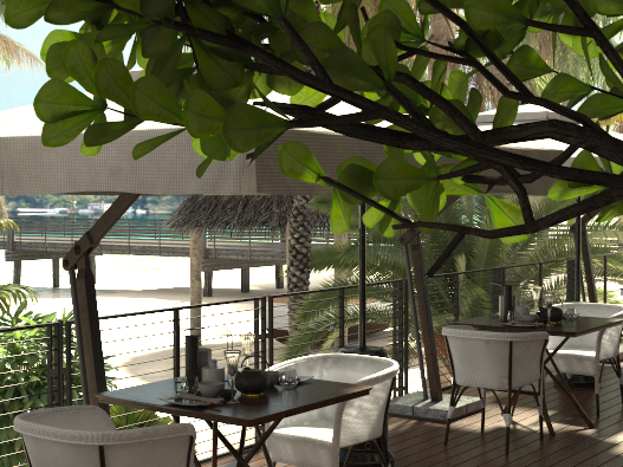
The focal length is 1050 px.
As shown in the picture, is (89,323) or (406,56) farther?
(89,323)

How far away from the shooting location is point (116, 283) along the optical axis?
50013 millimetres

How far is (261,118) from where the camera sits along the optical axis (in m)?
0.37

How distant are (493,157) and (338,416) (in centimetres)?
485

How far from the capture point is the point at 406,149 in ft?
1.41

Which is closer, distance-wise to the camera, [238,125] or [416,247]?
[238,125]

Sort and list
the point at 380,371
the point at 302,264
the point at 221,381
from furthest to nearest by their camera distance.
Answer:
the point at 302,264
the point at 380,371
the point at 221,381

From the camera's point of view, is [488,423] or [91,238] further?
[488,423]

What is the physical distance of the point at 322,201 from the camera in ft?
46.9

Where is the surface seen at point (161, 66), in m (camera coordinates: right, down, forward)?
(-0.06, -0.07, 0.41)

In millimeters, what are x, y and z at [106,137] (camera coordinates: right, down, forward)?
(-79, -37, 404)

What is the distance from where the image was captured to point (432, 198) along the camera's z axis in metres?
0.44

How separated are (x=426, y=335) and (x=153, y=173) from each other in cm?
494

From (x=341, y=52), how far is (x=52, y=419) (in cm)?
418

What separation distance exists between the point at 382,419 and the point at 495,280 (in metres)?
4.69

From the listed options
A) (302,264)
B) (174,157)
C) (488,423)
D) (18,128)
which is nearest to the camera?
(174,157)

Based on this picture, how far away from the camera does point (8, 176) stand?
3.86m

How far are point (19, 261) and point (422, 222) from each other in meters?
48.0

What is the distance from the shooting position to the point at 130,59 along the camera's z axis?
44 cm

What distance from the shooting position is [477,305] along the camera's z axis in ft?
45.0

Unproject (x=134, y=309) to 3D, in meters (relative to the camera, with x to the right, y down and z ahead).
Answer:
(-6.00, 2.56, 35.28)

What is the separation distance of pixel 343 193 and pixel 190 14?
103 millimetres

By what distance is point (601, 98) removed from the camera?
0.46m
